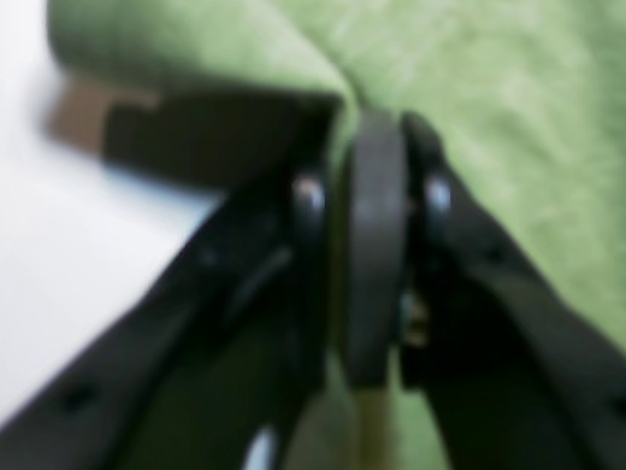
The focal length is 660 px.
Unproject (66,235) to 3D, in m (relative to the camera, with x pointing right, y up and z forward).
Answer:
(-0.051, 0.000, 0.141)

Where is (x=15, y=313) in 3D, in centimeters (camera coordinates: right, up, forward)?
(-6.1, -1.6, 13.9)

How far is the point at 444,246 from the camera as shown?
90 mm

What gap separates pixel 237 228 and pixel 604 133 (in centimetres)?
10.1

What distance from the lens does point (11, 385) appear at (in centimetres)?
13.8

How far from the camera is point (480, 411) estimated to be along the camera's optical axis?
8.2cm

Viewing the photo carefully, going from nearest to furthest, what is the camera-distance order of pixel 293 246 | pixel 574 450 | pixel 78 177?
pixel 574 450 → pixel 293 246 → pixel 78 177

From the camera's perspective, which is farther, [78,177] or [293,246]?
[78,177]

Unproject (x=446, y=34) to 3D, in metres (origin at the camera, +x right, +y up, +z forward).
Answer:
(0.031, 0.046, 0.146)

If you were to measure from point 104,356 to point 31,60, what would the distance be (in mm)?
93

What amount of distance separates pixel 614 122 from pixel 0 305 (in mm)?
143

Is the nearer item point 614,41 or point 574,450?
point 574,450

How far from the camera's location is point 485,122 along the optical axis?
0.481 feet

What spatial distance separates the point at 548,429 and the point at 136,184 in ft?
0.34

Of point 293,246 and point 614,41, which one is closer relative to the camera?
point 293,246

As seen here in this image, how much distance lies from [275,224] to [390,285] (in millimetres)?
20

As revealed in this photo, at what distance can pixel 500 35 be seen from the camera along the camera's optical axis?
5.87 inches

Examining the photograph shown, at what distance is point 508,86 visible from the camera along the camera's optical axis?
0.15 metres

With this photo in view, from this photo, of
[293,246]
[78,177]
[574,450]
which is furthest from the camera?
[78,177]

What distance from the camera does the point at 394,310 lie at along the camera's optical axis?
0.10 metres

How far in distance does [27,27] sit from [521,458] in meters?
0.13

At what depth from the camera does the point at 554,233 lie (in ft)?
0.49

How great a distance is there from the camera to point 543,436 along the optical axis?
0.216 feet
